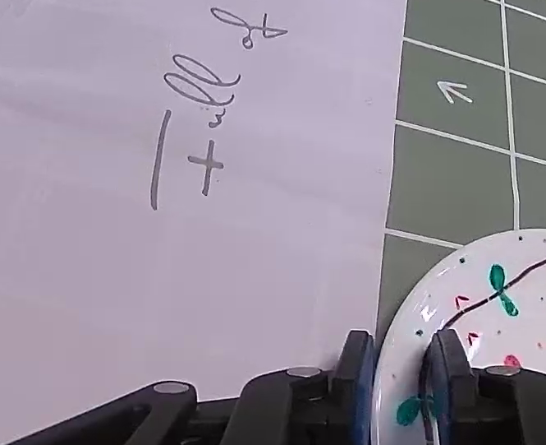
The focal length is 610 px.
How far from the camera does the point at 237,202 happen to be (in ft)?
0.645

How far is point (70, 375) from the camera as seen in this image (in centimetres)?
16.3

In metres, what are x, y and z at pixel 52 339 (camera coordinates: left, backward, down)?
(0.065, -0.167, 0.033)

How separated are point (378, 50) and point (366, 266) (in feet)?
0.322

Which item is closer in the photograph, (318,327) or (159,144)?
(318,327)

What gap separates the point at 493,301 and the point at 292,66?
0.378 feet

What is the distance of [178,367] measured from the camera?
0.553ft

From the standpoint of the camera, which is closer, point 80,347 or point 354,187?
point 80,347

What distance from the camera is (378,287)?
18.9cm

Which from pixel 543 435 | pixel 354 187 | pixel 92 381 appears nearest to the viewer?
pixel 543 435

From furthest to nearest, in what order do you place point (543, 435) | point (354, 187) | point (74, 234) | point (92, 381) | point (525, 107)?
point (525, 107), point (354, 187), point (74, 234), point (92, 381), point (543, 435)

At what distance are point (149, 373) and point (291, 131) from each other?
0.096 metres

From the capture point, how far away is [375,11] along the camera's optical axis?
0.829 feet

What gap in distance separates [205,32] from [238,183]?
7.0 cm

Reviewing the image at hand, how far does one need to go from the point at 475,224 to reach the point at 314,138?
6.4cm

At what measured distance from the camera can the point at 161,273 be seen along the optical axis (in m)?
0.182

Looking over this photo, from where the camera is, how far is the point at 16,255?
17.7cm

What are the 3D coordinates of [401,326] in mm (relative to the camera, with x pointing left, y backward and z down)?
(-36, -170, 30)

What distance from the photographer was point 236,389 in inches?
6.60

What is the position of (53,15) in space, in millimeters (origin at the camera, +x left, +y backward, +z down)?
(91, -226, -80)

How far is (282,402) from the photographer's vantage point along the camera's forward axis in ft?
0.314

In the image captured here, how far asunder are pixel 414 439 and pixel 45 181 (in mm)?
137
